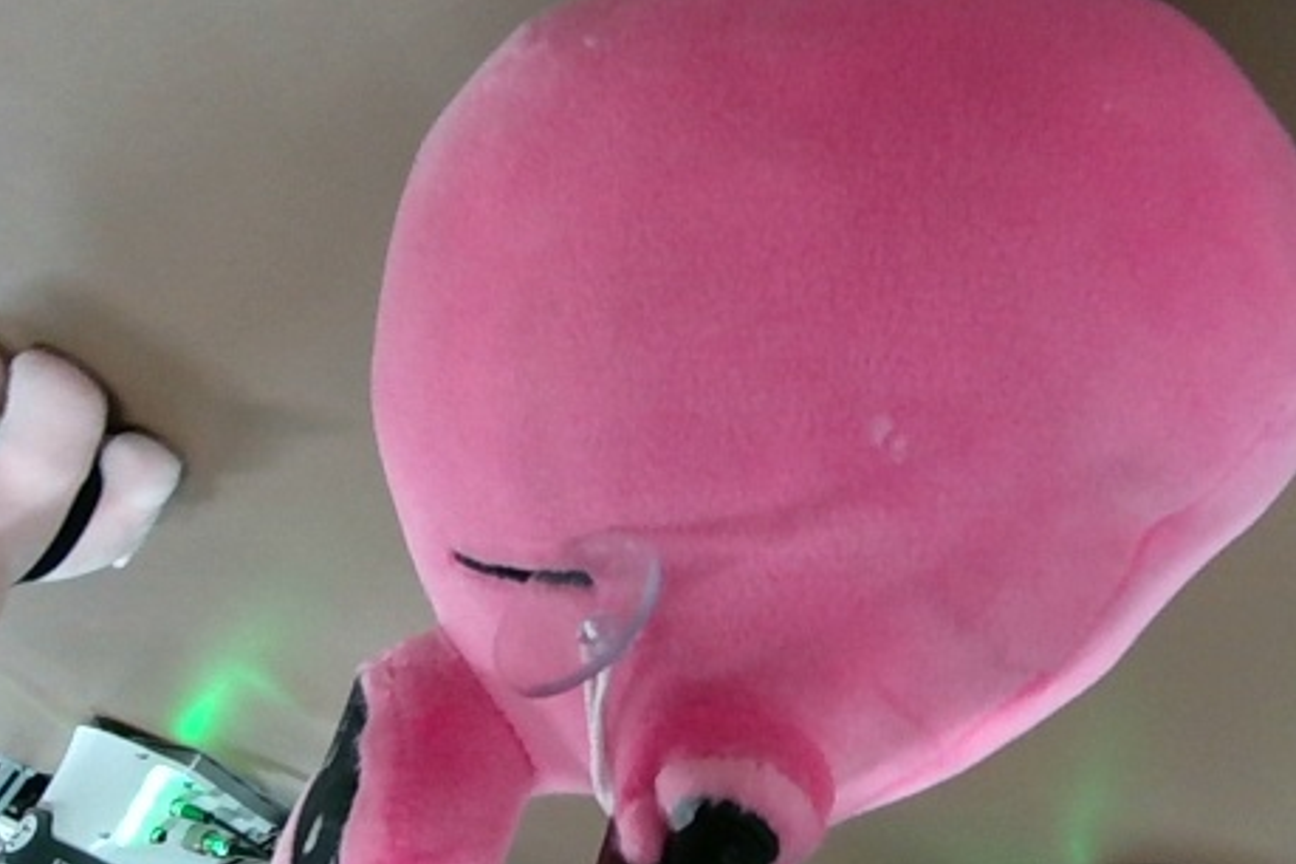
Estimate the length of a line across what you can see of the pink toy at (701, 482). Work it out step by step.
True size ≈ 13.3 cm
Endpoints: (378, 420), (1187, 576)
Size in the image = √((1187 − 378)² + (576 − 420)²) = 824 px
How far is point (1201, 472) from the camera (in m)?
0.166
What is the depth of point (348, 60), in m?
0.295
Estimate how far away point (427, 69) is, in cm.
28.8
